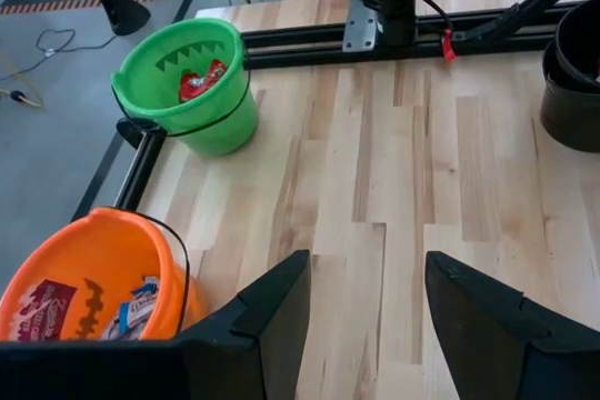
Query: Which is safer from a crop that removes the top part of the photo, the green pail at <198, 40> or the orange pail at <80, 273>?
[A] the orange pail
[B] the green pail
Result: A
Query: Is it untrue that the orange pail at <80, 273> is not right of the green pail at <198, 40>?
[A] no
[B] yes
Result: A
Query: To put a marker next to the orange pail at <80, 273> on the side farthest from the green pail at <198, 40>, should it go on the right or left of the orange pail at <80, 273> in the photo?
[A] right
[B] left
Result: B
